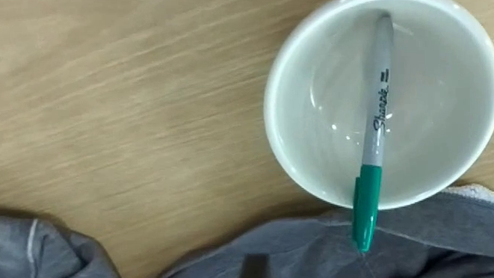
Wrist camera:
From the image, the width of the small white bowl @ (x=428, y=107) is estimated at 13 centimeters.
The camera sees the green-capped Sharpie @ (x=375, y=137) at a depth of 33 centimeters.
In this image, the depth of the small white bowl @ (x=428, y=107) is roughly 35 centimeters.
